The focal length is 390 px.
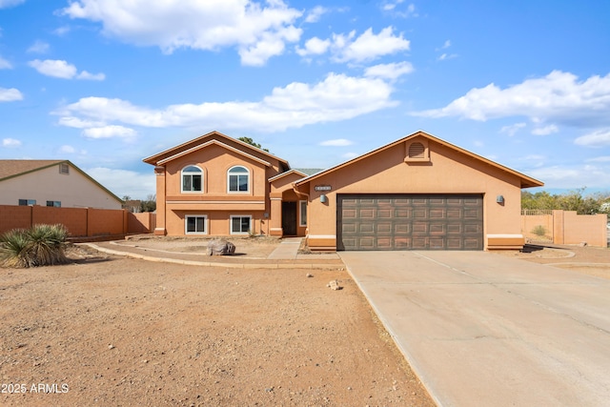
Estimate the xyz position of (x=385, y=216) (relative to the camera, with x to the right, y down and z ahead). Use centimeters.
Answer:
(322, 53, 1576)

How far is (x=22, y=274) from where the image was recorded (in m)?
11.6

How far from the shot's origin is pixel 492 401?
3.67 meters

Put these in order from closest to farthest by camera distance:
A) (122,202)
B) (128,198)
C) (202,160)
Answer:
(202,160)
(122,202)
(128,198)

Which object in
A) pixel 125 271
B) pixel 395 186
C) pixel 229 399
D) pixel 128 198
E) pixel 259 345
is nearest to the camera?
pixel 229 399

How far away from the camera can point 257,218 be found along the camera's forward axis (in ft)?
85.8

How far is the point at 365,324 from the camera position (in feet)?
21.1

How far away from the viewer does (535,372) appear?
4277mm

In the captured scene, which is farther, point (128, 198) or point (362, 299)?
point (128, 198)

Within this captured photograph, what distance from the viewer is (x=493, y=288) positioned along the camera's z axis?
28.1 ft

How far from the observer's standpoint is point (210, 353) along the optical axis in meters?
5.19

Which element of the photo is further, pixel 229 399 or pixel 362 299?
pixel 362 299

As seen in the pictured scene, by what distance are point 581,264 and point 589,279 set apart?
14.0 ft

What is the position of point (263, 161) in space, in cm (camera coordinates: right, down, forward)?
(-270, -273, 2559)

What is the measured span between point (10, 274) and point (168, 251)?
21.0 ft

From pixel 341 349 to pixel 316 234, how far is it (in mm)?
10168

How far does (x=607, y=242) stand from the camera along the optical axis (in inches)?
895

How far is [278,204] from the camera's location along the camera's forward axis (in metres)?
26.2

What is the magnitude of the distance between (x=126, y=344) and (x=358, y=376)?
3.29 meters

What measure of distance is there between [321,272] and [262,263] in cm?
223

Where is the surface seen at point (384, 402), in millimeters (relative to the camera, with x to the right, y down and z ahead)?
(787, 1970, 3893)

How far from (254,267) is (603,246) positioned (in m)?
19.8

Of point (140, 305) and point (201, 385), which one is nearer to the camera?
point (201, 385)
